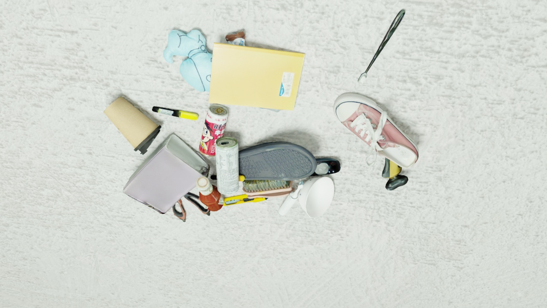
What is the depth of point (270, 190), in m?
1.055
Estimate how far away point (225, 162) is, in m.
0.985
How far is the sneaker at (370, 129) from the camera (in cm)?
91.2
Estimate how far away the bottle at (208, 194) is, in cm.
106.7
